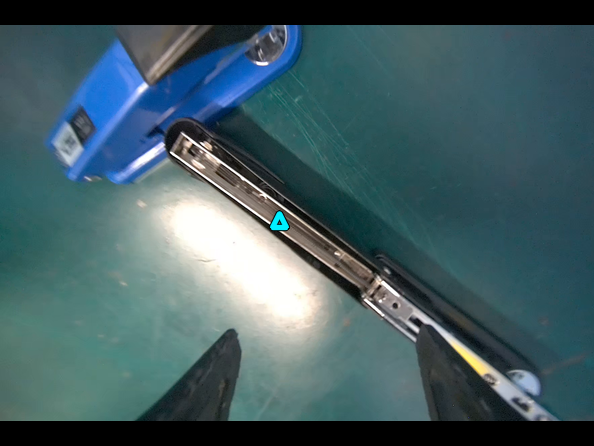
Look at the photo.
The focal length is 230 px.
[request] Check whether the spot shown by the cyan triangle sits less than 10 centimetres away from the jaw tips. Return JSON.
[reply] {"result": true}
